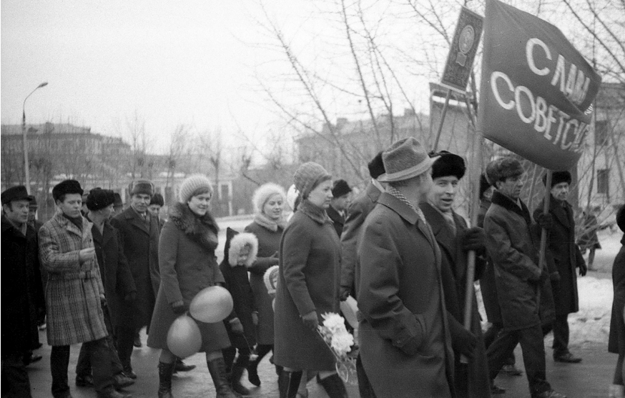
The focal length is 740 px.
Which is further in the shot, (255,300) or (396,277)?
(255,300)

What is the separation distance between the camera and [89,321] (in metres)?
6.11

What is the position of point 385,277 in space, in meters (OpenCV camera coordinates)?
(0.34, 0.36, 3.40)

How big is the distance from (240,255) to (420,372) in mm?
3079

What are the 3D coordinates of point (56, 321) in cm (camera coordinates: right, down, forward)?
(-208, 100, 600)

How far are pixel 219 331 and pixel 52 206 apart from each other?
268 cm

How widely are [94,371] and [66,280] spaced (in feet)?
2.63

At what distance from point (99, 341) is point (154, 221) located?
2.18m

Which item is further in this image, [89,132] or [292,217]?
[89,132]

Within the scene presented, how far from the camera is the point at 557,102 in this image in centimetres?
488

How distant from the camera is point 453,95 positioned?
9266 mm

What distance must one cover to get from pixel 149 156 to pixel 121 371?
3.24 m

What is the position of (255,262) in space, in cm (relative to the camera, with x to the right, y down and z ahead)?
(-49, 55, 636)

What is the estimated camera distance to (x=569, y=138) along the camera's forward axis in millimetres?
5031

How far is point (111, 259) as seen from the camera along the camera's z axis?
7.32 metres

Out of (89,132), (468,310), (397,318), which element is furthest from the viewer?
(89,132)

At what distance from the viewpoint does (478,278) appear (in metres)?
4.31

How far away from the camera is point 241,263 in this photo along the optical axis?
20.8ft

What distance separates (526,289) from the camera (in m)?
5.83

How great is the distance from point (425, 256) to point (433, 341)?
40cm

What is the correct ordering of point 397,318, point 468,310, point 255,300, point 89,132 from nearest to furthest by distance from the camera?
point 397,318 < point 468,310 < point 255,300 < point 89,132

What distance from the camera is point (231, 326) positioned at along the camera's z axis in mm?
6035
